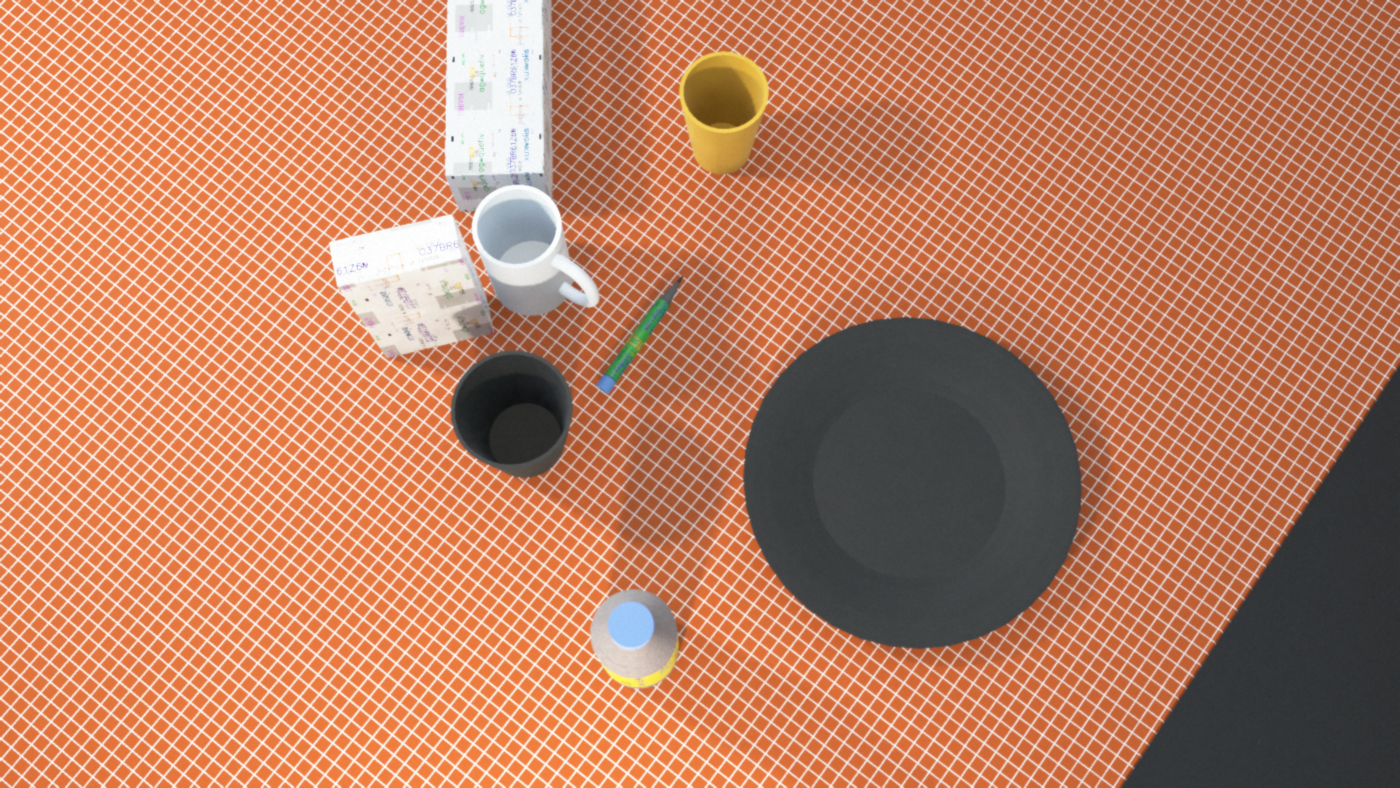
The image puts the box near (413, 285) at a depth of 1059 mm.
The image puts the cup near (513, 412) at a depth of 1176 mm.
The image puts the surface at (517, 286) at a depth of 1134 mm.
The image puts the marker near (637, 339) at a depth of 1184 mm.
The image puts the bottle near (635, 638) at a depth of 978 mm.
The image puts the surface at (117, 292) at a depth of 1206 mm.
